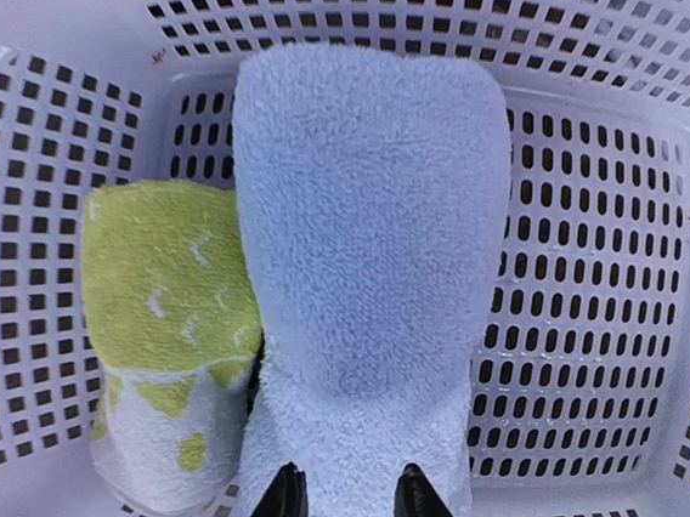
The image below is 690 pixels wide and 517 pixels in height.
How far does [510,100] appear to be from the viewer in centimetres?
16.6

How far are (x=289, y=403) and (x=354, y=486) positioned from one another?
0.117 feet

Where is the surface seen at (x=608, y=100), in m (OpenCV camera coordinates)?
(0.122, -0.074, 0.154)

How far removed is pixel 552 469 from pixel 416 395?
111mm

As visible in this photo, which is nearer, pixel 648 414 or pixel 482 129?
pixel 482 129

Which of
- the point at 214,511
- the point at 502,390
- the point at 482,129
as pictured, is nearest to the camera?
the point at 482,129

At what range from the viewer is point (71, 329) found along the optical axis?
150mm

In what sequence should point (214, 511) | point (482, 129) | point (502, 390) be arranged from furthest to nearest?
point (502, 390) → point (214, 511) → point (482, 129)

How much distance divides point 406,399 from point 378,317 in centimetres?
2.8

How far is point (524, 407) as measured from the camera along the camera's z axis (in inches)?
6.62

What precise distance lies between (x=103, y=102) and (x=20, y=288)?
0.087 meters

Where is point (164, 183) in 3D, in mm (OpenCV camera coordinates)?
(-61, -25, 128)

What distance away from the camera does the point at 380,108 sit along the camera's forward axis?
0.369 ft

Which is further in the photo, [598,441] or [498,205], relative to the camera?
[598,441]

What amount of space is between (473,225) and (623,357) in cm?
11.9

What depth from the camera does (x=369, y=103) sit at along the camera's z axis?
113mm

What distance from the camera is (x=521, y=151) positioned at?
0.167 m

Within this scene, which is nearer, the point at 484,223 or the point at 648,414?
the point at 484,223

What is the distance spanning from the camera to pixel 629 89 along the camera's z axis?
0.144 m

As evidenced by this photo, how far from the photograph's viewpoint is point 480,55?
15.0 cm

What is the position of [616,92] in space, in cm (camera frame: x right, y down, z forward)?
(12.4, -7.6, 14.9)

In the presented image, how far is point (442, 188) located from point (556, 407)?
0.409 ft

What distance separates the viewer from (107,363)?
0.126 m
